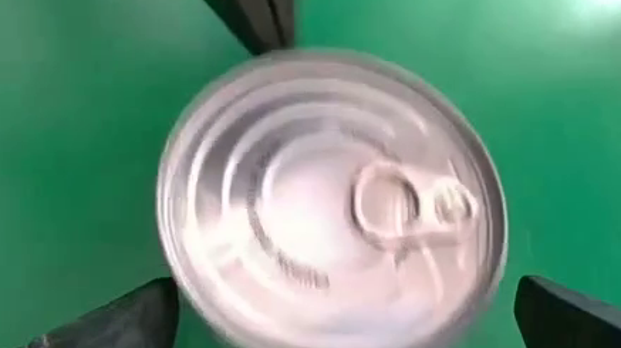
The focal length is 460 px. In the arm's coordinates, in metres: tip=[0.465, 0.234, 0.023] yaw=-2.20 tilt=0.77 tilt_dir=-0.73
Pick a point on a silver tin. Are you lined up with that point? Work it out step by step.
Silver tin: at (331, 209)
Spot straight below the gripper: (360, 304)
Offset right in the picture: about -0.009 m
Offset up in the picture: about 0.019 m
Picture right, in the arm's axes = (cos(yaw), sin(yaw)) = (cos(-2.20), sin(-2.20)) = (-0.589, -0.808)
Picture up, in the arm's axes = (-sin(yaw), cos(yaw)) = (0.808, -0.589)
Move = offset right * picture right + offset up * picture up = -0.009 * (-0.589, -0.808) + 0.019 * (0.808, -0.589) = (0.021, -0.004) m
New position = tip + move = (0.465, 0.234) + (0.021, -0.004) = (0.486, 0.230) m
Distance to move = sqrt(0.021^2 + (-0.004)^2) = 0.021 m
Lined up (within 0.02 m)? 0.021 >= 0.02, so no
